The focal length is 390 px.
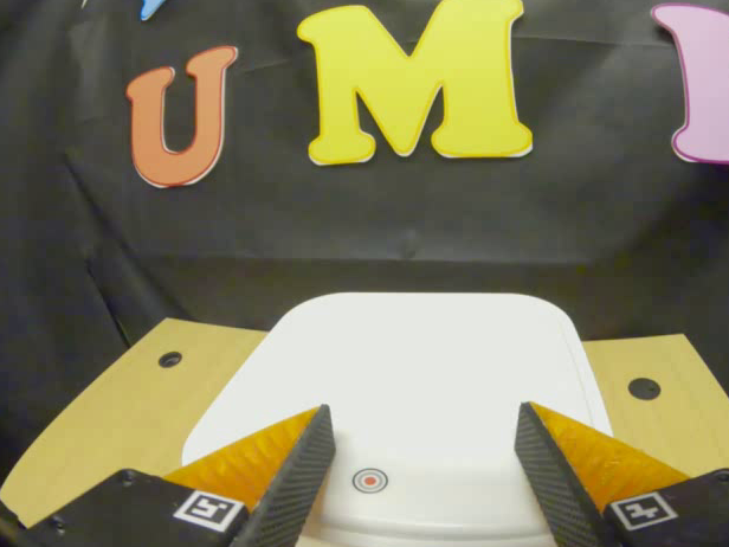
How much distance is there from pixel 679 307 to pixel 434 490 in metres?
0.64

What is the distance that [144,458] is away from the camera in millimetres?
448

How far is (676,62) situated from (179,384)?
1021 millimetres

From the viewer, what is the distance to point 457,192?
54.7 centimetres

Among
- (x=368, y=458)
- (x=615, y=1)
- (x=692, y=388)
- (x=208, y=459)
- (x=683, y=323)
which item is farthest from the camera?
(x=683, y=323)

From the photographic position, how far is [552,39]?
0.39 meters

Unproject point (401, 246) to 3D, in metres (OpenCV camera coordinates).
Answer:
(0.060, -0.049, 0.612)

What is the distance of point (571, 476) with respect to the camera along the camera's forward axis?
0.09m

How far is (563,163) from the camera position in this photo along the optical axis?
18.43 inches

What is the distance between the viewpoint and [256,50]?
53.8 cm

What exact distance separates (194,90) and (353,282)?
52.7 cm

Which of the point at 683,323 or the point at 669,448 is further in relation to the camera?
the point at 683,323

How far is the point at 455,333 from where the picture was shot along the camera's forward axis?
0.23 metres

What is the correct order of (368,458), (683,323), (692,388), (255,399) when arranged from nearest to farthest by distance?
1. (368,458)
2. (255,399)
3. (692,388)
4. (683,323)

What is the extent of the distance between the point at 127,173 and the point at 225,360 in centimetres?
52.0

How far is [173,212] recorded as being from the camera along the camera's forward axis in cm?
71.1

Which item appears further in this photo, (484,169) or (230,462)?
(484,169)

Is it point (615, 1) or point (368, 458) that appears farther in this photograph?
point (615, 1)

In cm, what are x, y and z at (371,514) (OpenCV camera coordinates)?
(-0.3, 10.5, 11.8)

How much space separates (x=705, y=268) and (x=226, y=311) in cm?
94.0

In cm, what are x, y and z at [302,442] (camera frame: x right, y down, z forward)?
(-2.5, 6.9, 12.5)

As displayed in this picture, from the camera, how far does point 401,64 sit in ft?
1.58

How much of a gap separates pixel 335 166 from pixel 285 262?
21.8 centimetres
